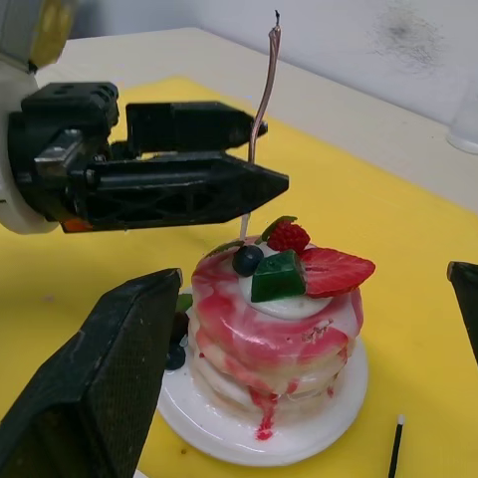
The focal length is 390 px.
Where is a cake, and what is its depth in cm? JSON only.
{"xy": [276, 314], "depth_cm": 16.4}
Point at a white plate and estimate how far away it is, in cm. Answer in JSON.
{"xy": [216, 432], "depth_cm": 18.1}
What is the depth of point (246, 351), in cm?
15.9
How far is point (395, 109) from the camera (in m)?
0.663
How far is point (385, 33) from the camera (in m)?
0.640
